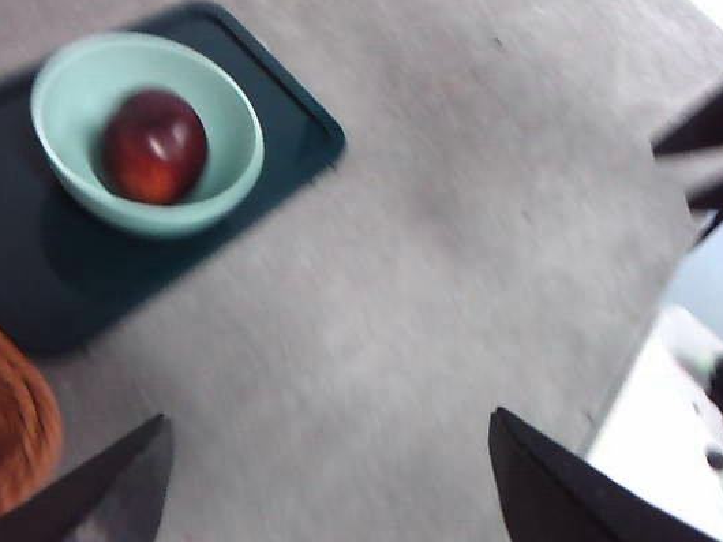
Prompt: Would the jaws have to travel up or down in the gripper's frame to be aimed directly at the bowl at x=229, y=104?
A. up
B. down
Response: A. up

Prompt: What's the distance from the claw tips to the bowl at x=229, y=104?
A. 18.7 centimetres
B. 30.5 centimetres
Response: B. 30.5 centimetres

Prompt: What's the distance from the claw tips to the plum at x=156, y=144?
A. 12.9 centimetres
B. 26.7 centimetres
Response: B. 26.7 centimetres

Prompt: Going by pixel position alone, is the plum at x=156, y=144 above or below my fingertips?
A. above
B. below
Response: A. above

